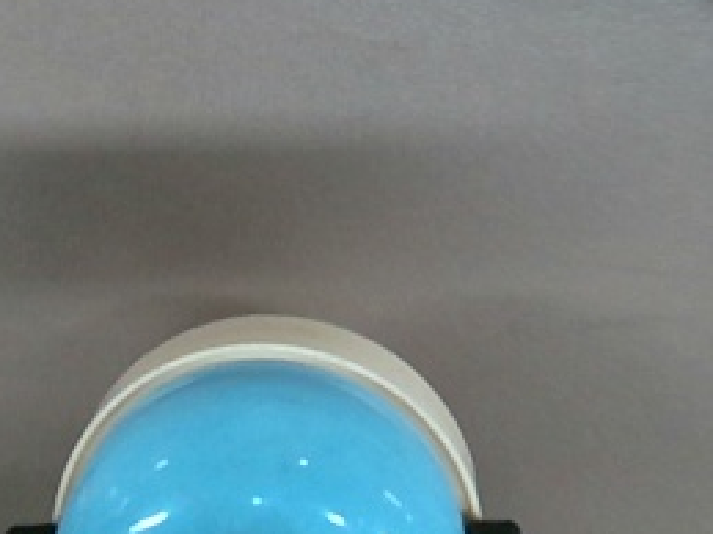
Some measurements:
Query: depth from camera for the point at (587, 9)
Result: 20 cm
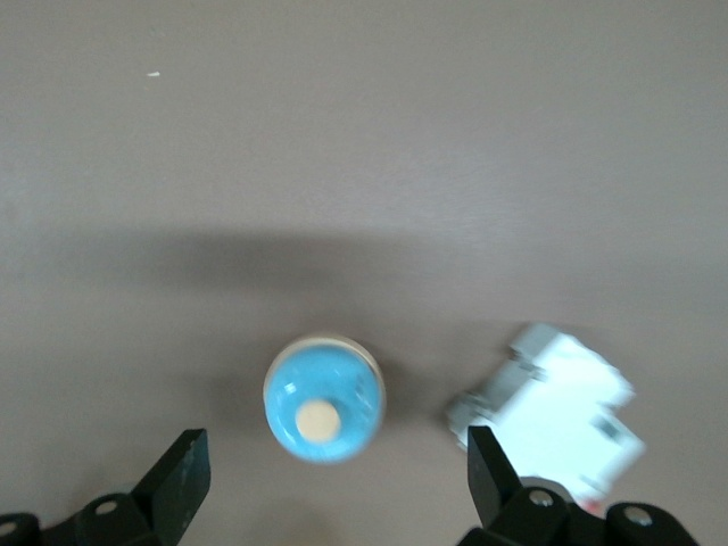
Query: depth from camera for the point at (110, 149)
Result: 23 cm
